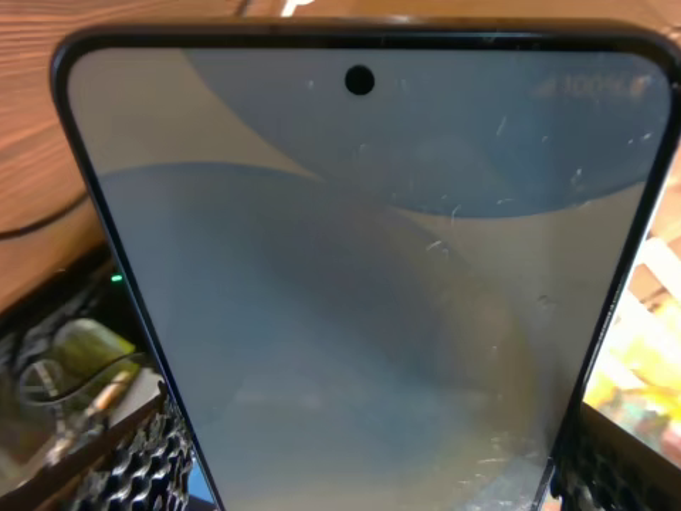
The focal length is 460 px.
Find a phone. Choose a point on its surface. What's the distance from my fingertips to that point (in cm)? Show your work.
Where the fingertips would meet: at (379, 419), depth ≈ 9.5 cm
Phone: at (375, 185), depth ≈ 6.2 cm
Forward = object depth - fingertip depth = 6.2 - 9.5 = -3.3 cm
Right of the fingertips ≈ 0.0 cm
Down from the fingertips ≈ -4.3 cm
Distance = √(forward² + right² + down²) = √((-3.3)² + 0.0² + (-4.3)²) = 5.4 cm
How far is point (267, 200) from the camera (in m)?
0.06
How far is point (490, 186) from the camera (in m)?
0.06
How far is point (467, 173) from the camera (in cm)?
6.0
